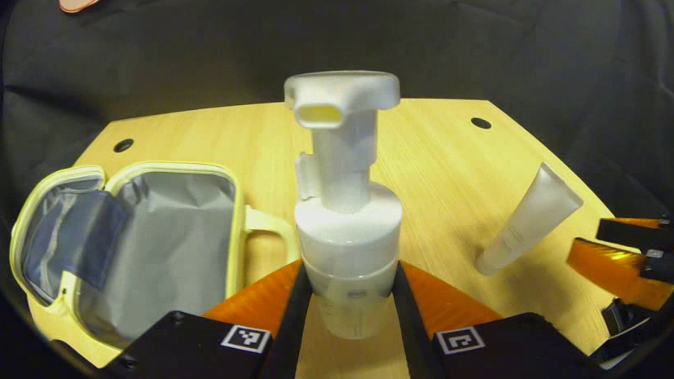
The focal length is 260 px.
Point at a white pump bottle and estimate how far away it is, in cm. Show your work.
Location: (348, 207)
Endpoints: (295, 206), (400, 203)
Apparent span = √((400 − 295)² + (206 − 203)²) = 105 px
Actual span ≈ 4.5 cm
Depth = focal length × actual span / apparent span = 260 × 4.5 / 105 = 11.1 cm
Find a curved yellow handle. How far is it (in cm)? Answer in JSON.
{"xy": [261, 221], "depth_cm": 28.2}
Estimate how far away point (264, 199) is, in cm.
37.1
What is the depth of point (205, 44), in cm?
40.5
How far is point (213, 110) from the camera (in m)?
0.556
